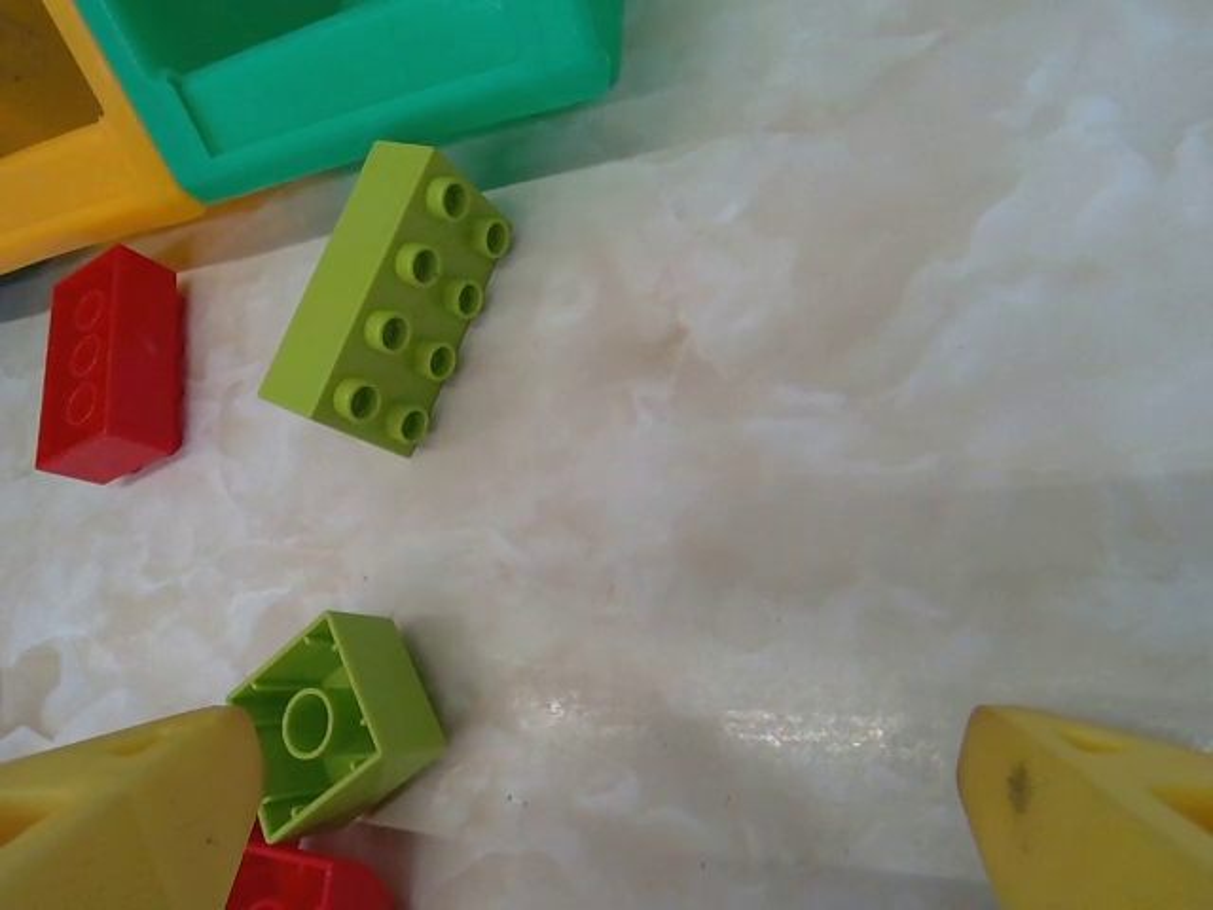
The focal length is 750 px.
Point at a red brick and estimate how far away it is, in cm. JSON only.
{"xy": [110, 361], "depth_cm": 20.5}
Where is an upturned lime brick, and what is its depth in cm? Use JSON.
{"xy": [338, 721], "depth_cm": 14.1}
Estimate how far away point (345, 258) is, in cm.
16.1
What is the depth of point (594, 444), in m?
0.158
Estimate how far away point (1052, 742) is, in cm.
7.8
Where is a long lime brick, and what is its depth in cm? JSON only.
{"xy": [389, 294], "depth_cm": 16.0}
